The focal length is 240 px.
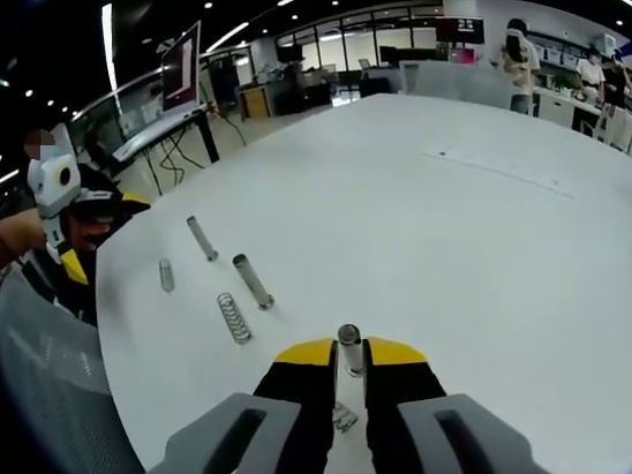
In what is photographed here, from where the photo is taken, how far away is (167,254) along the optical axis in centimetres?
31.4

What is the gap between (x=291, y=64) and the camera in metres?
3.90

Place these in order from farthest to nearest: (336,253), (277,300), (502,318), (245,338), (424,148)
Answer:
(424,148), (336,253), (277,300), (245,338), (502,318)

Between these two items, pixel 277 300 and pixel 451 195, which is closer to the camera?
pixel 277 300

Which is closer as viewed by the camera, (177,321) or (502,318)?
(502,318)

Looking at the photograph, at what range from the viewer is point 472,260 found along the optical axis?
0.646ft

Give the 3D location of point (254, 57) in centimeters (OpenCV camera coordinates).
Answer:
(-164.2, -436.3, 467.3)

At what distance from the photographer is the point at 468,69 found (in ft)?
2.30

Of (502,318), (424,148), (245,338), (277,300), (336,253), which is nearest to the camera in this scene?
(502,318)

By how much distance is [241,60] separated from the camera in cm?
458.7

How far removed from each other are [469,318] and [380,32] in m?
5.80

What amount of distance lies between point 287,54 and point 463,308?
5.11 metres

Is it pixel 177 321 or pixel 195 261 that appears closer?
pixel 177 321

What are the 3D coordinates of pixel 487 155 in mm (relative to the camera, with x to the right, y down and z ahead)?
(315, -155, 356)

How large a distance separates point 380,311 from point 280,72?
507.1 centimetres

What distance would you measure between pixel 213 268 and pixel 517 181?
44.4 cm

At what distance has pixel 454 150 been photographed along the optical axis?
38.6 cm

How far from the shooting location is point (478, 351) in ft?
0.44

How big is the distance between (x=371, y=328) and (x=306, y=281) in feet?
0.25

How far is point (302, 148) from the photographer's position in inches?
20.53

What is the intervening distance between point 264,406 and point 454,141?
535 mm

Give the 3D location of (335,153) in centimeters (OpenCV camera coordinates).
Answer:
(3.5, -16.2, 45.6)

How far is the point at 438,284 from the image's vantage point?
7.40 inches
